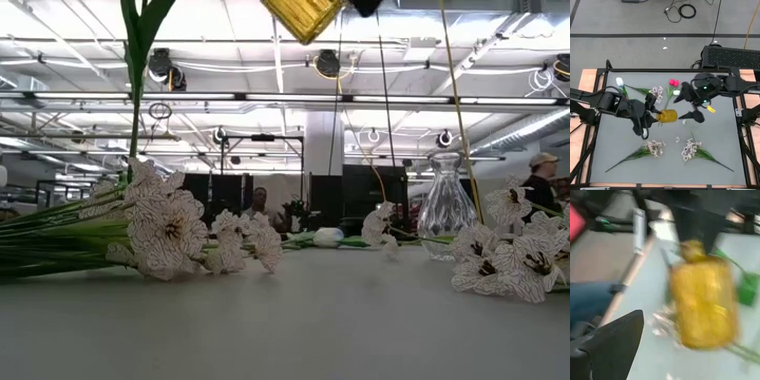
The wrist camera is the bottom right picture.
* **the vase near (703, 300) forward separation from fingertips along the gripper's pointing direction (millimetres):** 39
